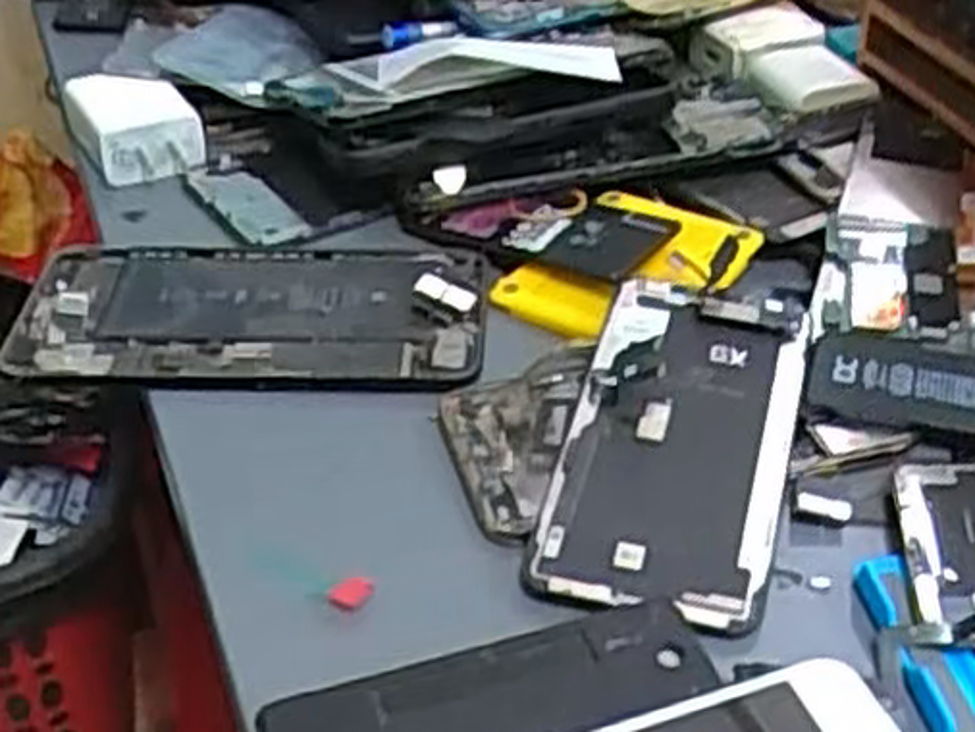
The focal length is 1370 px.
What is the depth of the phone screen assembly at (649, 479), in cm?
41.5
